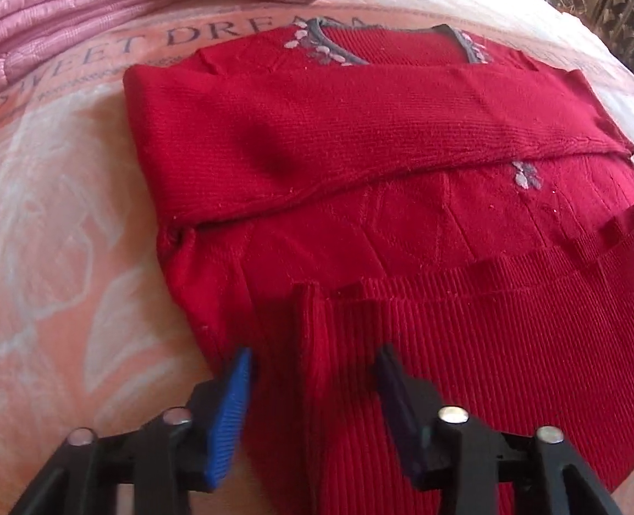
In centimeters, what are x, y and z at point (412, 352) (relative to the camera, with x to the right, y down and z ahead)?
(3.8, 3.7, 12.5)

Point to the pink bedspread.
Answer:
(12, 275)

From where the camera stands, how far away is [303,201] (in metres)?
0.162

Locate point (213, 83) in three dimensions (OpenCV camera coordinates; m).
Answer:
(-0.069, -0.116, 0.197)

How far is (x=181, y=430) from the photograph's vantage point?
69 millimetres

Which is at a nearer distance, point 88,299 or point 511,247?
point 88,299

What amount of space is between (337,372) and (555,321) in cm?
11.1

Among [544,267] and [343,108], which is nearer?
[544,267]

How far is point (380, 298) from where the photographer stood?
137 millimetres

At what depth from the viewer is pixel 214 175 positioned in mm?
156

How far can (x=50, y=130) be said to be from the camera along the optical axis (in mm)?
182

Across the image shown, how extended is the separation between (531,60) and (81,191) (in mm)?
466

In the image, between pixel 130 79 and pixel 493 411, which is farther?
pixel 130 79

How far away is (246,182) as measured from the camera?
6.33 inches

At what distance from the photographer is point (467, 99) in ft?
0.693

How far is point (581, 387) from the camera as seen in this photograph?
113 mm

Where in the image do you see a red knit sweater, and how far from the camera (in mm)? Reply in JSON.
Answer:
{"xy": [423, 231], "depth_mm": 159}

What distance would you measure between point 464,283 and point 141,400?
5.81 inches

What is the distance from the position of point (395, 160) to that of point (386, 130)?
2.3 cm
